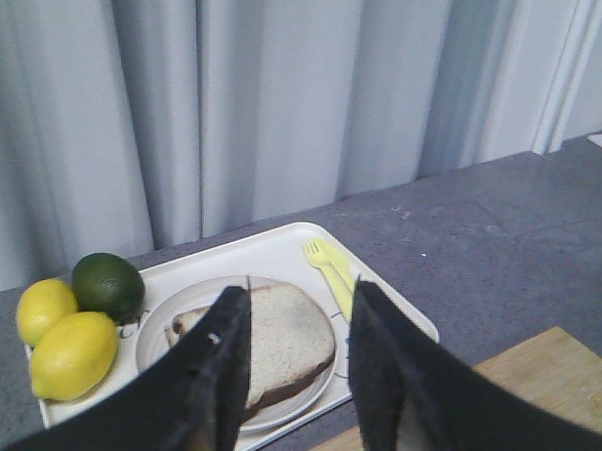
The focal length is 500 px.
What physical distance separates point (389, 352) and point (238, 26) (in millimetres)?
540

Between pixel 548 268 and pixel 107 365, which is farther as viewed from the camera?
pixel 548 268

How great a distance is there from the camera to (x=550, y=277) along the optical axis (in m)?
0.651

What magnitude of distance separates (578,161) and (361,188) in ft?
1.400

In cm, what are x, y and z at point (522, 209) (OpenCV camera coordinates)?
(34.2, -2.5, 78.5)

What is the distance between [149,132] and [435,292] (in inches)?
15.46

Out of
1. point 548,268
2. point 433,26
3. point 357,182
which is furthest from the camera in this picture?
point 357,182

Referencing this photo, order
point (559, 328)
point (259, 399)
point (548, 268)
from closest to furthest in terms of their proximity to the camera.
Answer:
point (259, 399)
point (559, 328)
point (548, 268)

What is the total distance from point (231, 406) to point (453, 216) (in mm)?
710

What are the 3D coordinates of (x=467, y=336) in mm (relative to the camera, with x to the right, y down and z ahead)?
(180, 120, 557)

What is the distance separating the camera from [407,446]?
0.257 feet

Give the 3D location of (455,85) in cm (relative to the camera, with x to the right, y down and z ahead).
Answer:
(25.6, -23.2, 82.6)

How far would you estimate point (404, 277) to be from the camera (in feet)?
2.092

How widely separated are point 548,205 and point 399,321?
0.796m

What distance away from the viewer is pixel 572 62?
86.5 centimetres

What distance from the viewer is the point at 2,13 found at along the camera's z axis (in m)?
0.472

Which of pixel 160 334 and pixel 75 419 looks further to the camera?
pixel 160 334

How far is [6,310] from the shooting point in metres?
0.549

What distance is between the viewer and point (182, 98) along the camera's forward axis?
0.565 metres

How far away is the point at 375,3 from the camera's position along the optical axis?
66.4cm

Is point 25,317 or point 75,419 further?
point 25,317

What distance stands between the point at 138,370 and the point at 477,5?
68.8 centimetres

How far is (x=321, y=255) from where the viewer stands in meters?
0.649
